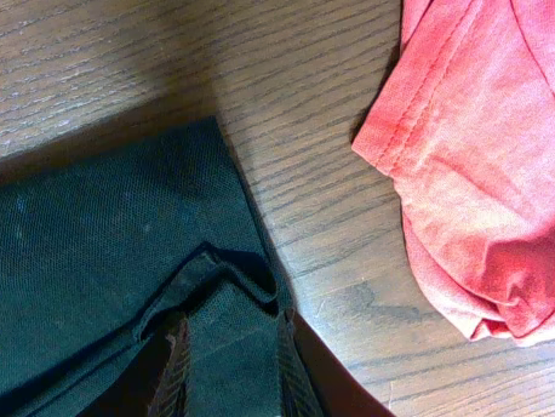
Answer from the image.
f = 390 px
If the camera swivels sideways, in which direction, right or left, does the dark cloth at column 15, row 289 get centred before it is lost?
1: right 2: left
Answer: 2
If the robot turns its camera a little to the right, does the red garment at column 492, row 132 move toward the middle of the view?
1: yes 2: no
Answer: 1
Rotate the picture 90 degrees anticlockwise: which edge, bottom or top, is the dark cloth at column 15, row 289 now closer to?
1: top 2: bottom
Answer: 2
